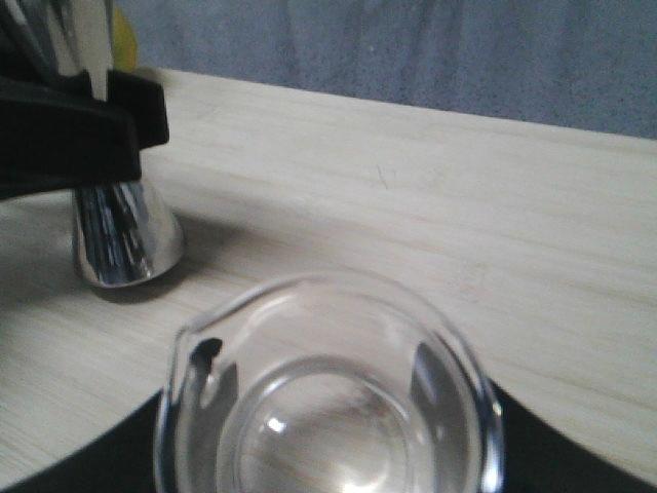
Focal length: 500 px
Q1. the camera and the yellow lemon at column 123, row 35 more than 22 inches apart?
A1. No.

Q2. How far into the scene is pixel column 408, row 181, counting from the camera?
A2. 9 inches.

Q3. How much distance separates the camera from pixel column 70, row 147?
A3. 6 inches.

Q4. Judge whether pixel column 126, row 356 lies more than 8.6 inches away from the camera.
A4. No.

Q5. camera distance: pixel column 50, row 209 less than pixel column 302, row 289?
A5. No.

